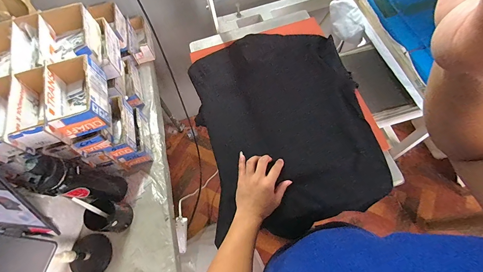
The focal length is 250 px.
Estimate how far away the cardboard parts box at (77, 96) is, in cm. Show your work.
Endpoints: (77, 57), (77, 136)
True size ≈ 17.4 cm
Size in pixels = 136 - 57 = 79 px
Distance from the camera = focal length * true size / size in pixels = 250 * 17.4 / 79 = 55.1 cm
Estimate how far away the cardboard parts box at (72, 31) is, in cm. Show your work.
Endpoints: (65, 5), (98, 65)
True size ≈ 16.6 cm
Size in pixels = sqrt((98 - 65)^2 + (65 - 5)^2) = 68 px
Distance from the camera = focal length * true size / size in pixels = 250 * 16.6 / 68 = 61.0 cm
